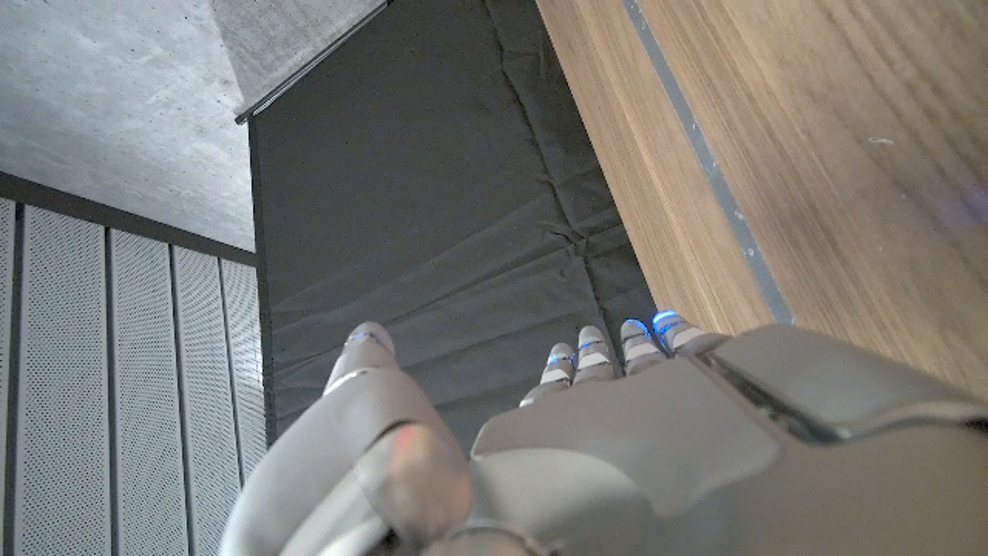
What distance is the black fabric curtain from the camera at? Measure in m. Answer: The distance from the camera to the black fabric curtain is 0.73 m.
